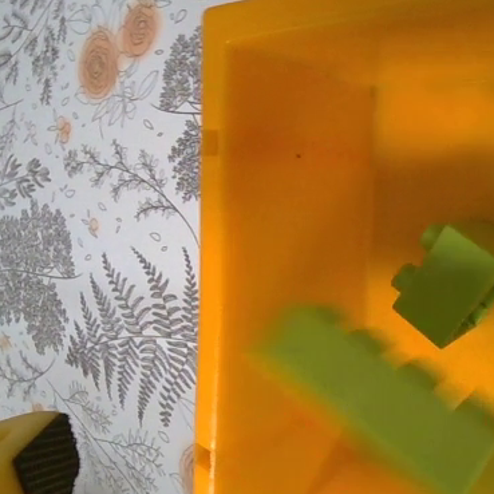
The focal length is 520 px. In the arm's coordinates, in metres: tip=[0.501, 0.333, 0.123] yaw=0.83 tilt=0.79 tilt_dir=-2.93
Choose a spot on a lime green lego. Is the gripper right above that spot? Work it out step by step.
Lime green lego: pixel (473, 260)
Spot straight below the gripper: (414, 370)
Offset right in the picture ≈ 0.008 m
Offset up in the picture ≈ 0.027 m
Picture right, in the arm's axes = (cos(yaw), sin(yaw)) = (cos(0.83), sin(0.83)) = (0.675, 0.738)
Picture up, in the arm's axes = (-sin(yaw), cos(yaw)) = (-0.738, 0.675)
Move = offset right * picture right + offset up * picture up = 0.008 * (0.675, 0.738) + 0.027 * (-0.738, 0.675) = (-0.015, 0.024) m
Target = tip + move = (0.501, 0.333) + (-0.015, 0.024) = (0.486, 0.357) m
Length of the move = sqrt((-0.015)^2 + 0.024^2) = 0.028 m
Lined up (within 0.02 m)? 0.028 >= 0.02, so no
